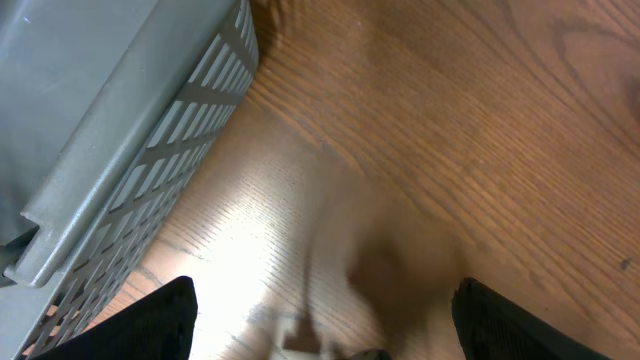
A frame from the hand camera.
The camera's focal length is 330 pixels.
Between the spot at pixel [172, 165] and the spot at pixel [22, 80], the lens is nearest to the spot at pixel [172, 165].
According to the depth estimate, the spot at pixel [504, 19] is 0.354 meters from the camera.
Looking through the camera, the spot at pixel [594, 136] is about 0.375 meters away.
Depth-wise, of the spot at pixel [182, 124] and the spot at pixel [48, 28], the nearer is the spot at pixel [182, 124].
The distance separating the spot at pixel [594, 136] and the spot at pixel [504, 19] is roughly 0.174 meters.
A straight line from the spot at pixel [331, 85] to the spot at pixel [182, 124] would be 0.214 meters long.
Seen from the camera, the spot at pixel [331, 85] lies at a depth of 0.361 meters.
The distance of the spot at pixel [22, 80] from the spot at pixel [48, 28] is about 0.062 meters.
